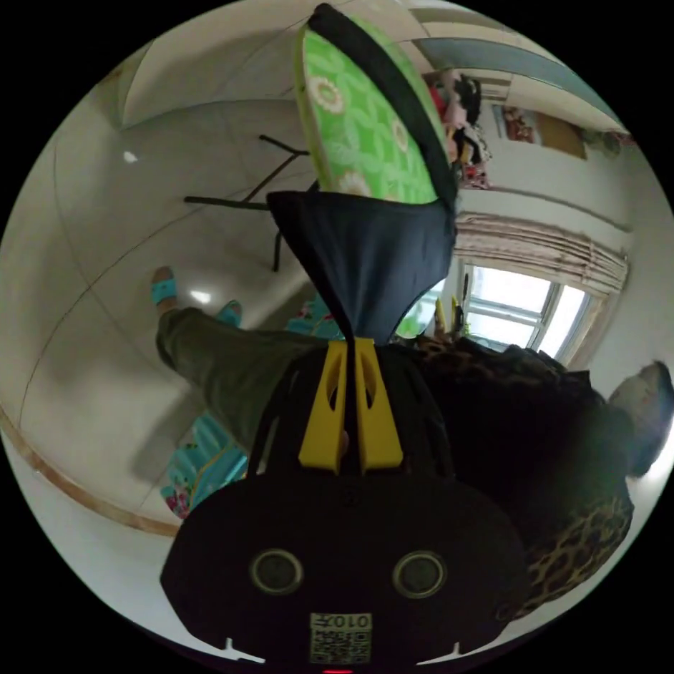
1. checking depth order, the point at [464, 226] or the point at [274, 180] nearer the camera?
point at [274, 180]
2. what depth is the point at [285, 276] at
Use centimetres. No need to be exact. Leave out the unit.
130
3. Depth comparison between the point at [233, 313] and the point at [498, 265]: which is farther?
point at [498, 265]
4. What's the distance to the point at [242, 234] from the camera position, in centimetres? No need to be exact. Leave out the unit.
100
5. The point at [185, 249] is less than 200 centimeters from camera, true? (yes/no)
Yes
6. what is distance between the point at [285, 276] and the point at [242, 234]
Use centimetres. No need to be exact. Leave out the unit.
41
